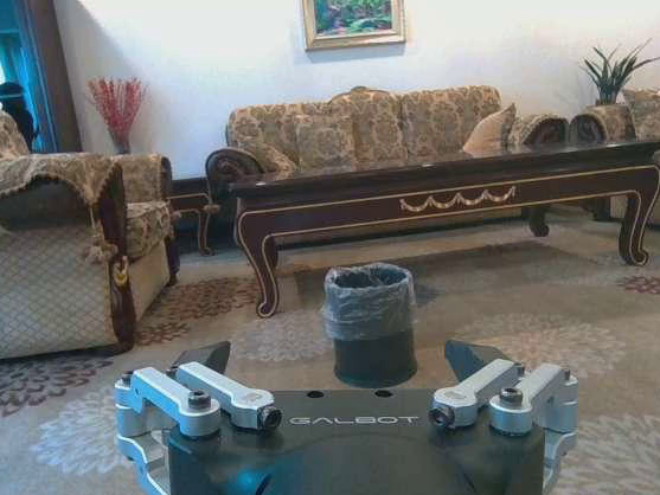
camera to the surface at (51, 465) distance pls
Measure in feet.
3.2 feet
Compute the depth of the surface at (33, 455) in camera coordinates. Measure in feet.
3.4 feet
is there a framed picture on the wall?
Yes, above the sofa.
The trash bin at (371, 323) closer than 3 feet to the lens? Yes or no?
No
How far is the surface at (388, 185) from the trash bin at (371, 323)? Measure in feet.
2.4 feet
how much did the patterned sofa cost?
I can't tell the sofa's price from a photo.
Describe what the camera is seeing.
A living room with ornate patterned sofas and armchairs, a long dark wooden table, and a lined black bin on a floral carpet in front of the gripper.
